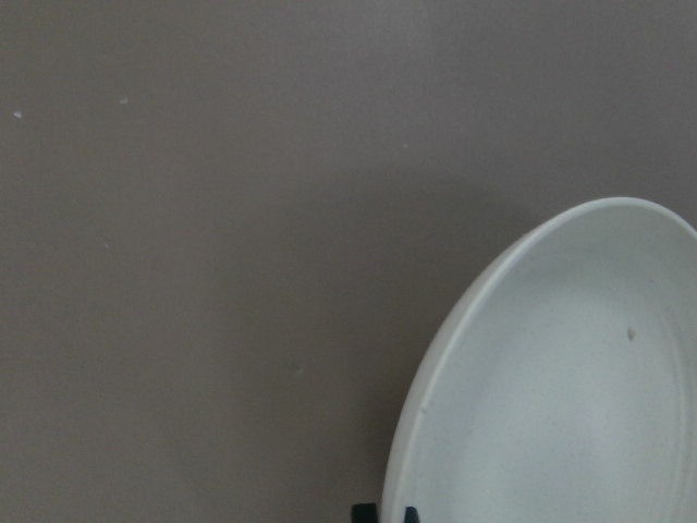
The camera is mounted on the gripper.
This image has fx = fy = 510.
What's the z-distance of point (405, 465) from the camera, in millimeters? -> 140 millimeters.
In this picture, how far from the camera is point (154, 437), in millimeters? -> 174 millimeters.
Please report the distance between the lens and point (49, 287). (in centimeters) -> 17.0 centimeters.
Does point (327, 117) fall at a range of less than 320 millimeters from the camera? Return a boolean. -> True
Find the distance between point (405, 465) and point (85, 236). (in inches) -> 5.1 inches.
